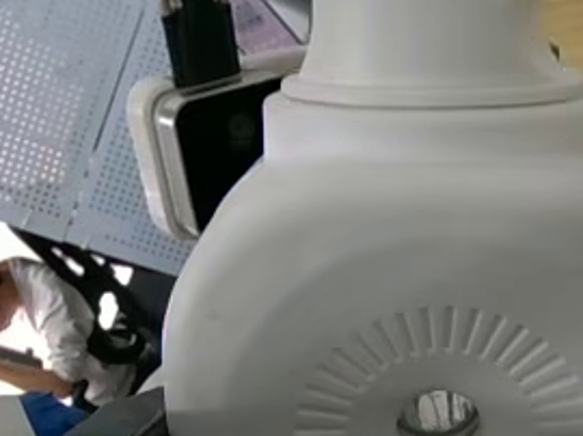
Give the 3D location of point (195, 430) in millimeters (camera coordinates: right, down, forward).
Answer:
(-10, 22, 85)

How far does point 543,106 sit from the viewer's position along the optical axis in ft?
0.266

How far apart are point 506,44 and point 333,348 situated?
0.034 meters

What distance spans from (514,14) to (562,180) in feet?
0.056

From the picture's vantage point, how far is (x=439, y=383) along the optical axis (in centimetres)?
8.2

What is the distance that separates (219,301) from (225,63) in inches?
6.61

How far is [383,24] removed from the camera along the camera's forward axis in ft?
0.272

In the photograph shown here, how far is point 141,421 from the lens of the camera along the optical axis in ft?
0.287

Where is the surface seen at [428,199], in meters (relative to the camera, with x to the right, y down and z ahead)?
(0.013, -0.002, 0.078)

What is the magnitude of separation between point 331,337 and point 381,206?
0.045 ft

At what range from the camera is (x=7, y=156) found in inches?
56.23

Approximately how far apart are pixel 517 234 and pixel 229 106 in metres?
0.166

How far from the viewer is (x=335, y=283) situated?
0.079 m

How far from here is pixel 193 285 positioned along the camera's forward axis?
83 millimetres

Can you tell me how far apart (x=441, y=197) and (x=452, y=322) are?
0.040ft

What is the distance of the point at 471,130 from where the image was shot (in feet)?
0.262

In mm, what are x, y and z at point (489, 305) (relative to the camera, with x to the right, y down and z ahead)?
(19, 8, 78)

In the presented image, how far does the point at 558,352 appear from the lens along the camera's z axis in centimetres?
7.9
